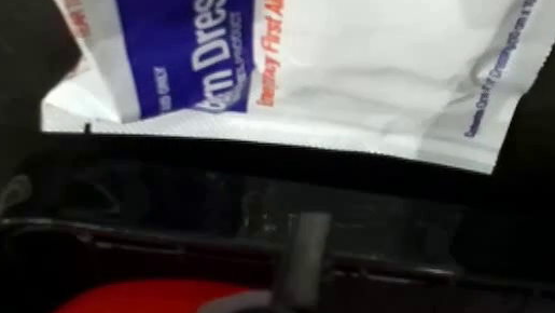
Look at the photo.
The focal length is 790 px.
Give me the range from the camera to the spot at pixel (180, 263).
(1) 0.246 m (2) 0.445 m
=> (1)
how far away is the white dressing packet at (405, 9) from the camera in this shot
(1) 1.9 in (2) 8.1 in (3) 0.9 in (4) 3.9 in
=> (2)
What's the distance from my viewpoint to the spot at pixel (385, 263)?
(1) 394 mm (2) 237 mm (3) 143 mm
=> (2)
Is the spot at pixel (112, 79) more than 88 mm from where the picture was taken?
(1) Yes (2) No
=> (1)
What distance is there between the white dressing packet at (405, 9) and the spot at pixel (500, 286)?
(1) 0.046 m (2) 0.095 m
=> (2)
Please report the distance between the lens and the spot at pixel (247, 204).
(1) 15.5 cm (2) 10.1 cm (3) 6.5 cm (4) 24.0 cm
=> (4)
